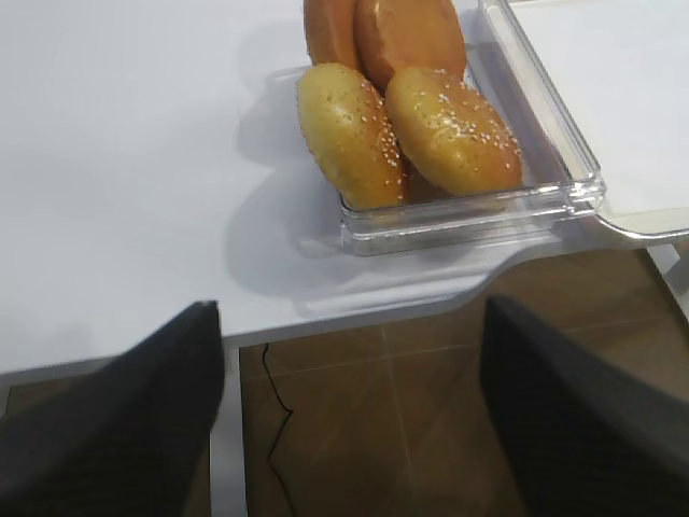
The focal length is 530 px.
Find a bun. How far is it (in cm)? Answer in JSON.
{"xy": [346, 126], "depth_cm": 25.5}
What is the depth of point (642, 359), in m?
1.039
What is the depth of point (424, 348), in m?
1.070
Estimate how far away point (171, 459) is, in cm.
9.3
